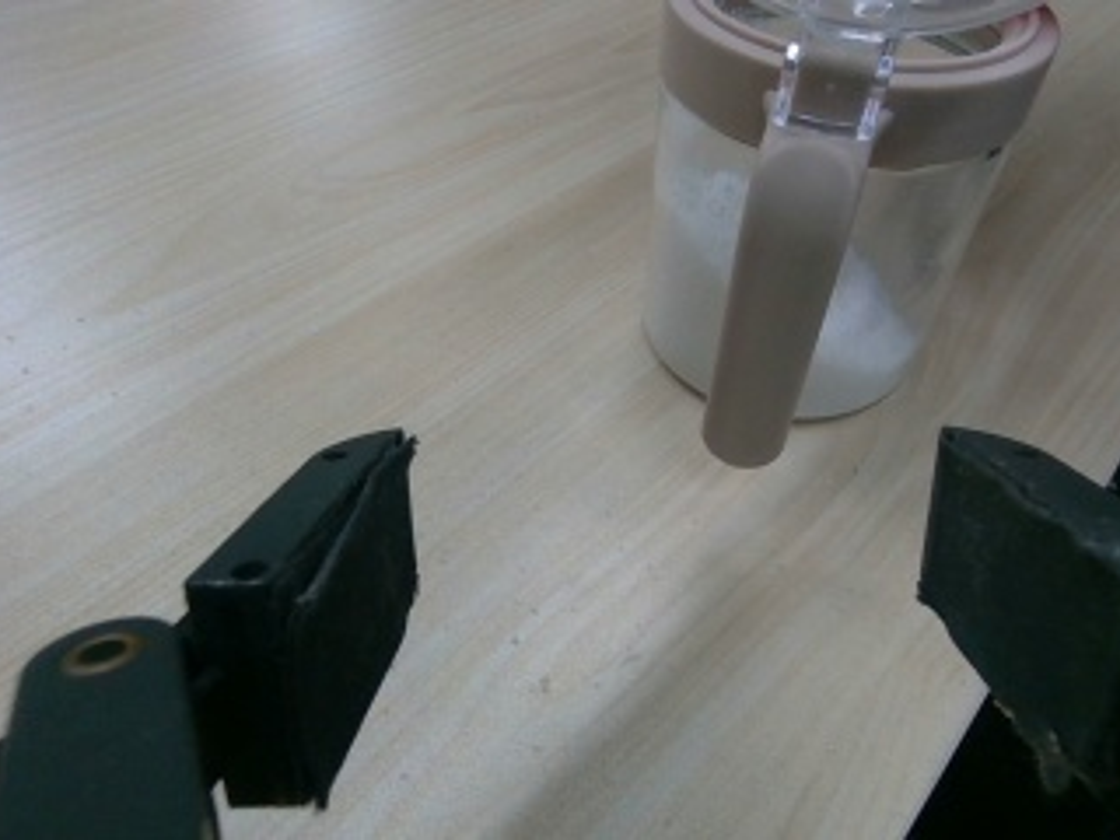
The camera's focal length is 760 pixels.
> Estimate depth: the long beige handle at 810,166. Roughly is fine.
12 centimeters
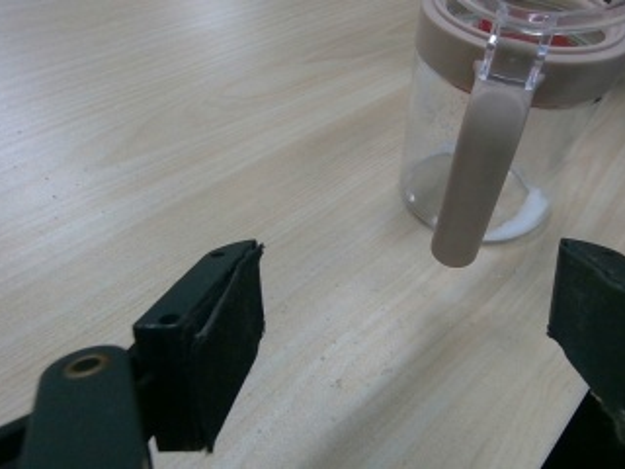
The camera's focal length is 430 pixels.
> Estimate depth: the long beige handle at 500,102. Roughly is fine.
12 centimeters
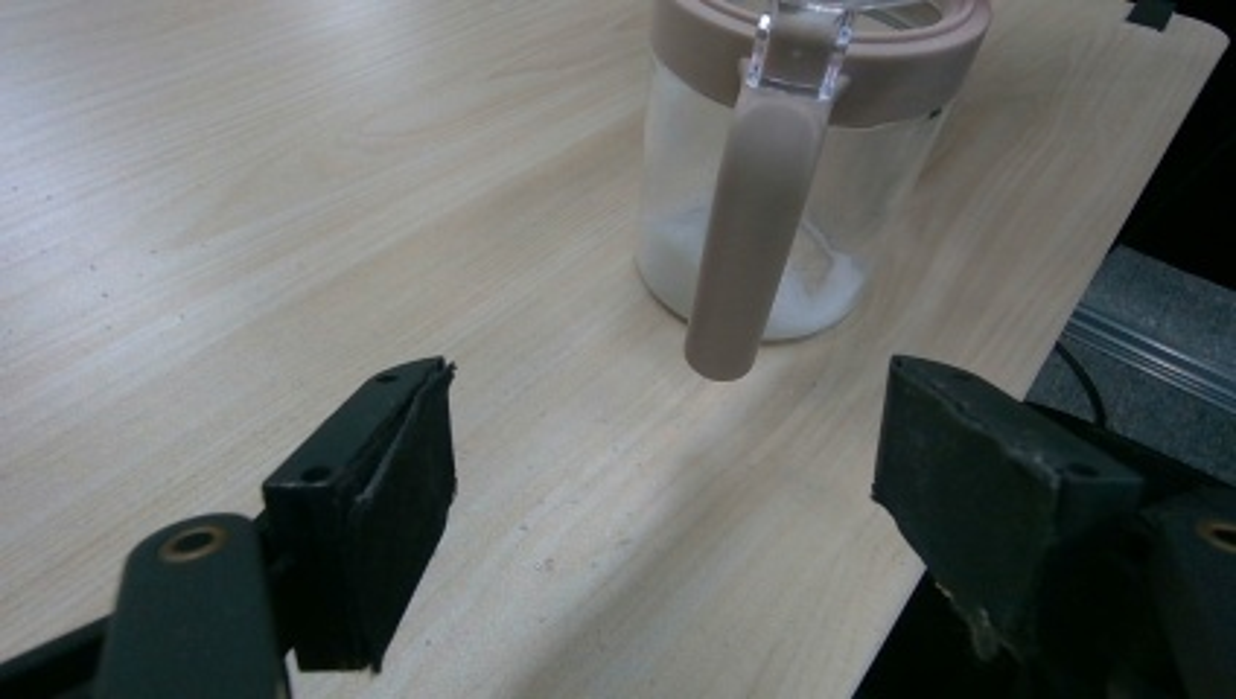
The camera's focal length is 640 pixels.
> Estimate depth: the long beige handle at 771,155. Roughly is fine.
12 centimeters
